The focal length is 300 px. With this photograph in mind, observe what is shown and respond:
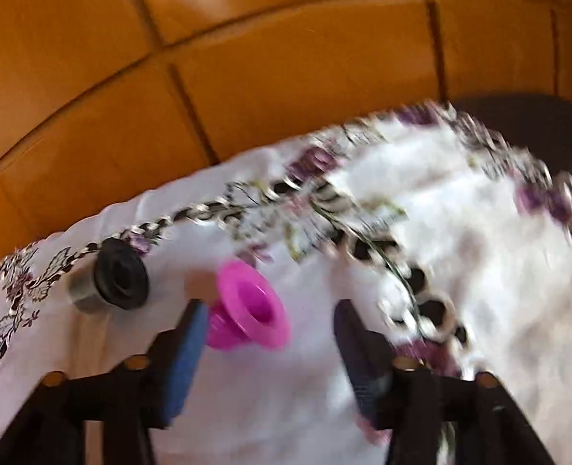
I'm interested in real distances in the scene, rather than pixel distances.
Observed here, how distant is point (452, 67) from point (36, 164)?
69.3 cm

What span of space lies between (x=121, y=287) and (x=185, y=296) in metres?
0.051

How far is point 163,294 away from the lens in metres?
0.218

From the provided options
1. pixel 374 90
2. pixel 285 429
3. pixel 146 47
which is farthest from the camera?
pixel 374 90

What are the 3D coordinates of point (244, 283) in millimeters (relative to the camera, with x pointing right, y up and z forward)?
(-22, -27, 155)

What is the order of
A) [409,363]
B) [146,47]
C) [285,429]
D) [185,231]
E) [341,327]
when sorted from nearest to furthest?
[409,363] < [341,327] < [285,429] < [185,231] < [146,47]

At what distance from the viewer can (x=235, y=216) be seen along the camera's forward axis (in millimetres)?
267

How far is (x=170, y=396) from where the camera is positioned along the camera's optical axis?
0.066 m

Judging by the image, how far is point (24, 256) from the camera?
35.3 cm

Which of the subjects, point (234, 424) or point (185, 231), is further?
point (185, 231)

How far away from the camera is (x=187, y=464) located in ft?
0.382

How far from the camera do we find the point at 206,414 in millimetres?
140

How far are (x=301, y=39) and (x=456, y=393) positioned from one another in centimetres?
39.4

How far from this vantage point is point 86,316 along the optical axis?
21.5cm

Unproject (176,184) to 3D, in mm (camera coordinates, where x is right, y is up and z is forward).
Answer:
(-138, 60, 355)

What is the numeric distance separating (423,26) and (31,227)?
0.755m

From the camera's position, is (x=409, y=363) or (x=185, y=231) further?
(x=185, y=231)

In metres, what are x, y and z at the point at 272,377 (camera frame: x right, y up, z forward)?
(-0.007, -0.081, 0.150)

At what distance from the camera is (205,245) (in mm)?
250

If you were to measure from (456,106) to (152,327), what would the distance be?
1.370 ft

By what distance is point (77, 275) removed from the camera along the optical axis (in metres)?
0.197

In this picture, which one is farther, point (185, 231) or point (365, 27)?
point (365, 27)
